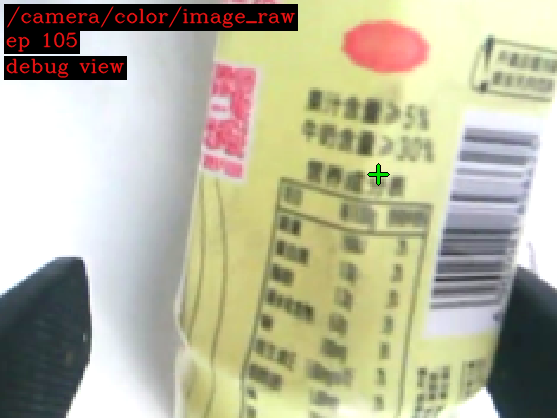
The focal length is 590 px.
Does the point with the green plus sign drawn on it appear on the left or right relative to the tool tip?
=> Right.
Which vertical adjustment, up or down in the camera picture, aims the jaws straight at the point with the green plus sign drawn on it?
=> Up.
